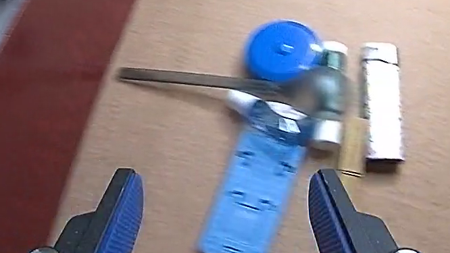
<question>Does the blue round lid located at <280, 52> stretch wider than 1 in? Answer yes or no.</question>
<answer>Yes</answer>
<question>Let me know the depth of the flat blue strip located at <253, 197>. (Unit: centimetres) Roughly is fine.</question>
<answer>About 23 cm.</answer>
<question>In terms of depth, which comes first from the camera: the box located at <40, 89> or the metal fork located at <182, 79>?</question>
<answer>The box is closer to the camera.</answer>
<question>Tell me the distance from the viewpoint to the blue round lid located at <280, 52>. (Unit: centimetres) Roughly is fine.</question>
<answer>About 27 cm.</answer>
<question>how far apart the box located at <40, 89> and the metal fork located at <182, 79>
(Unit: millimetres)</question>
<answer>95 mm or so.</answer>
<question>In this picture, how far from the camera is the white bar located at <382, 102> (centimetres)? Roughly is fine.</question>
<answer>It's roughly 24 cm from the lens.</answer>
